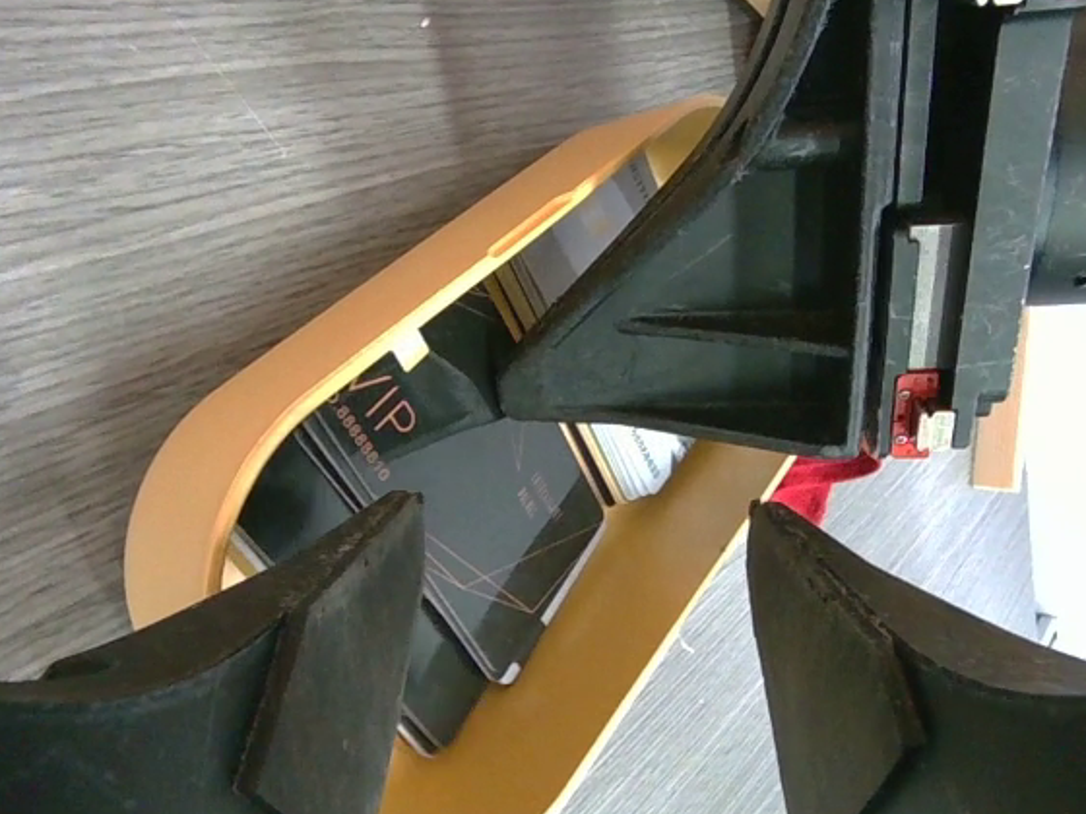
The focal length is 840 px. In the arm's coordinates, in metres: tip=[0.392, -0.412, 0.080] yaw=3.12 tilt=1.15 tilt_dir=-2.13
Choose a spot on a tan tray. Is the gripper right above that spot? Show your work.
Tan tray: at (472, 801)
Where the gripper would land: (388, 495)
Gap right in the picture: about 0.000 m
Gap up in the picture: about -0.060 m
Picture right, in the arm's axes = (cos(yaw), sin(yaw)) = (cos(3.12), sin(3.12)) = (-1.000, 0.022)
Picture up, in the arm's axes = (-sin(yaw), cos(yaw)) = (-0.022, -1.000)
Move = gap right * picture right + gap up * picture up = 0.000 * (-1.000, 0.022) + (-0.060) * (-0.022, -1.000) = (0.001, 0.060) m
Target = tip + move = (0.392, -0.412) + (0.001, 0.060) = (0.393, -0.352) m
Distance to move = sqrt(0.001^2 + 0.060^2) = 0.060 m
Lined up (within 0.02 m)? 0.060 >= 0.02, so no
